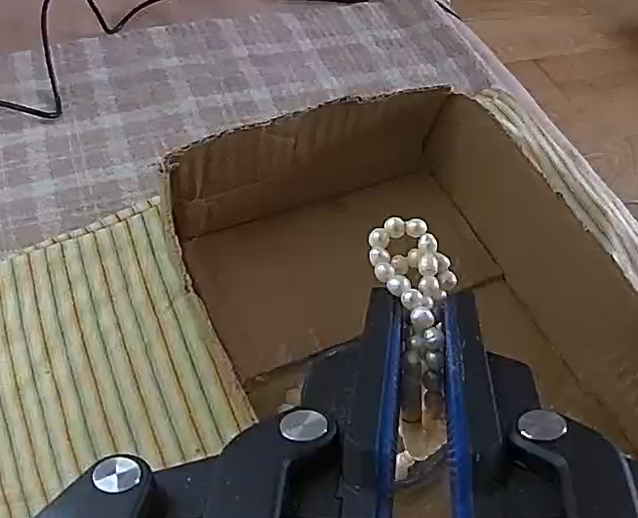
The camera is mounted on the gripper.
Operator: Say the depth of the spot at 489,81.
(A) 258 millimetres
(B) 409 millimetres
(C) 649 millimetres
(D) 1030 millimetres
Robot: B
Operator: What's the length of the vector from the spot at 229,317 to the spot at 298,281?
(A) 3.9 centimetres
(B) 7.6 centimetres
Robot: A
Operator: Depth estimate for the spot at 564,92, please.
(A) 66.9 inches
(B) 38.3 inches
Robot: B
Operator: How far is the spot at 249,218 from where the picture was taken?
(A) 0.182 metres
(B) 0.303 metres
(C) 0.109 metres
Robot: B
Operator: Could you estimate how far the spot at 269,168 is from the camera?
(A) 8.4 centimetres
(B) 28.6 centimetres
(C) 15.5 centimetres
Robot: B
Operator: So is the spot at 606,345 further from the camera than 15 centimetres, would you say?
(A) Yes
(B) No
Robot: A
